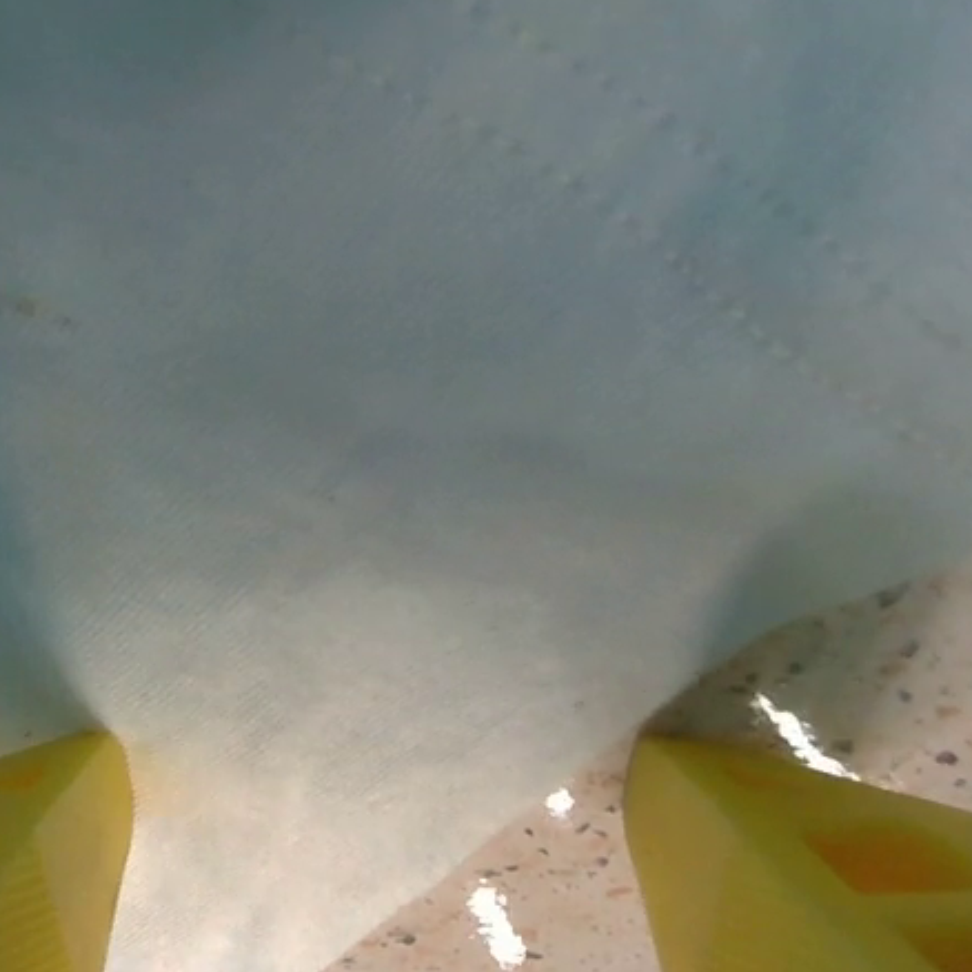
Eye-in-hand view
Q1. How far should the hand move laterally to line up with the white cloth at 320,356 in centimeters? Tell me briefly.
A1. For the white cloth at 320,356: 0.5 centimeters to the left.

Q2. Please report the up or down distance, in the wrist camera image, between the gripper's pointing line and the white cloth at 320,356. (Unit: centimeters) Tell me briefly.
A2. 5.1 centimeters up relative to the gripper axis.

